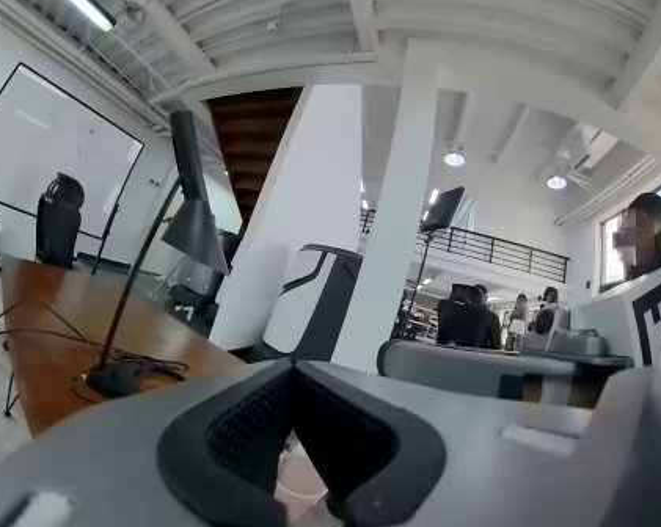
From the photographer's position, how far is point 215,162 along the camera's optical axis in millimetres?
3798

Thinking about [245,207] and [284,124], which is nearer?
[284,124]

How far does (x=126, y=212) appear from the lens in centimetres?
279.4

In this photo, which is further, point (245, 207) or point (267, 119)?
point (245, 207)

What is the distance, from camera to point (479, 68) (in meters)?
1.234

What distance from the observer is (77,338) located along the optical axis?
0.362m

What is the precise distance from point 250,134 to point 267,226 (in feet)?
5.417

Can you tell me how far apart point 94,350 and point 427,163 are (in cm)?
148.3

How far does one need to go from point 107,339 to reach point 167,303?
2581mm

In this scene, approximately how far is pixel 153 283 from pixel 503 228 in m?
8.935

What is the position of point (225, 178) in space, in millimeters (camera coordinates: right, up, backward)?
(-2173, 1806, -4441)

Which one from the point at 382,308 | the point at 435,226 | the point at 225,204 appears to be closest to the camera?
the point at 382,308

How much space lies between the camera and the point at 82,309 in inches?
19.50

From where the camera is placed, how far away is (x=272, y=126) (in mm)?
2329

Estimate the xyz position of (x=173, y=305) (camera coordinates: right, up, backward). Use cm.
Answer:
(-183.0, -52.3, -240.3)

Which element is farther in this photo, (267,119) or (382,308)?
(267,119)

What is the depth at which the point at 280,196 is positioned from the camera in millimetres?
1710

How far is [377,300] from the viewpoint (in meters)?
1.074

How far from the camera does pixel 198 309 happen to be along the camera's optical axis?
7.887ft

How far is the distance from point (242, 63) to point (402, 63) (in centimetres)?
155.1

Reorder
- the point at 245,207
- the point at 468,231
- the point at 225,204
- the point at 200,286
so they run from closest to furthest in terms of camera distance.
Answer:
1. the point at 200,286
2. the point at 245,207
3. the point at 225,204
4. the point at 468,231

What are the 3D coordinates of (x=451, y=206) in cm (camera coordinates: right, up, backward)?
(91.6, 41.6, -170.0)

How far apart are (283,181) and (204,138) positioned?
7.992ft
